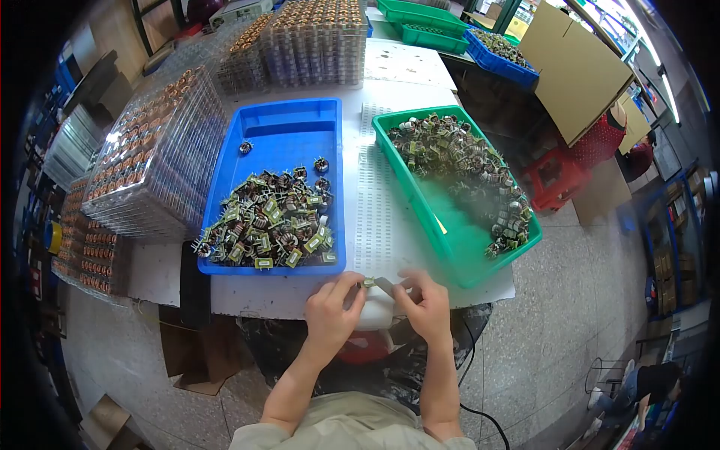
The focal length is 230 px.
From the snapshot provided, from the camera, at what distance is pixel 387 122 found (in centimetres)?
45.0

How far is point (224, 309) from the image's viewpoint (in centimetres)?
33.2

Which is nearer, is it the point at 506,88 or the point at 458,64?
the point at 458,64

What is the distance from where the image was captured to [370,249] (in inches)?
15.74

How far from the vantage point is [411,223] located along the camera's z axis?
0.422 metres

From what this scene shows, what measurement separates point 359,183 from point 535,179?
1.624 metres

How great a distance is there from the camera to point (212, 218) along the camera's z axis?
1.072ft

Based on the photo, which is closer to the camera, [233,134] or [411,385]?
[233,134]

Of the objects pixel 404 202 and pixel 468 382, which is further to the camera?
pixel 468 382

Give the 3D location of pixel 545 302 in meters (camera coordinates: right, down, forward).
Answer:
(1.205, 0.484, 1.164)

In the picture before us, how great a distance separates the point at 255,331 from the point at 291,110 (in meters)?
0.511

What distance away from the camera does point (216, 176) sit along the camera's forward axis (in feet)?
1.140

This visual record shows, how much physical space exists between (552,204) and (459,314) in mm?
1592

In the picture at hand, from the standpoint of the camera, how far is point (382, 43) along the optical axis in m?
0.663

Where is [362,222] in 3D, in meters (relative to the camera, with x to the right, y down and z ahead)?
(-0.010, -0.017, 0.417)

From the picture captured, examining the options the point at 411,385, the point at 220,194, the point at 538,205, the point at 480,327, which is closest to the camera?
the point at 220,194

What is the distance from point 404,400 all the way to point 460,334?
0.213 meters

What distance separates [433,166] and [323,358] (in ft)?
1.362

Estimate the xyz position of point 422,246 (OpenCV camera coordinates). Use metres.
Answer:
(0.099, 0.028, 0.407)

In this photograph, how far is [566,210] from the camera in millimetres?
1479

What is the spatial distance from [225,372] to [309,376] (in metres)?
0.746

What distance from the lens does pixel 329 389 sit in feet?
1.347

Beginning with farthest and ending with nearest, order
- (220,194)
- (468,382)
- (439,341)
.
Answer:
1. (468,382)
2. (220,194)
3. (439,341)
